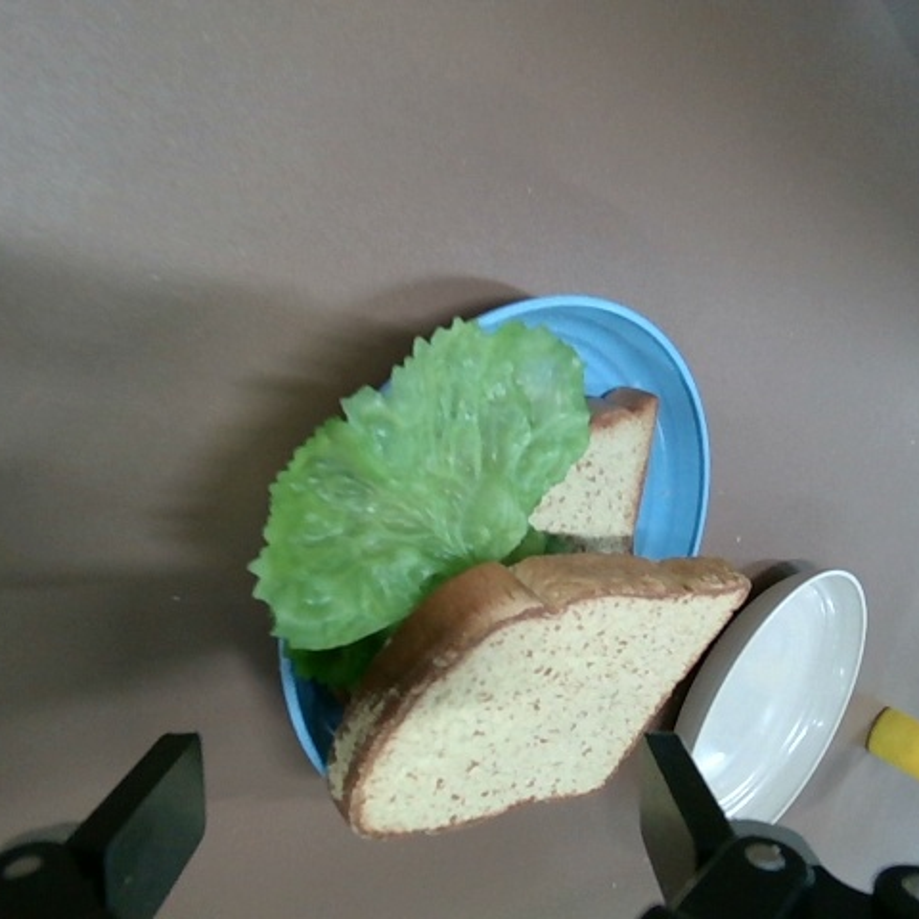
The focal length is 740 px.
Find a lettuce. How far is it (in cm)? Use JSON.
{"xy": [412, 489], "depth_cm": 19.5}
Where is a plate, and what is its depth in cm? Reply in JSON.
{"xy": [621, 345], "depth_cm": 27.7}
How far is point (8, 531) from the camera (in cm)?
18.2
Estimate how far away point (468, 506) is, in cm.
20.7
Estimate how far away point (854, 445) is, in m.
0.471
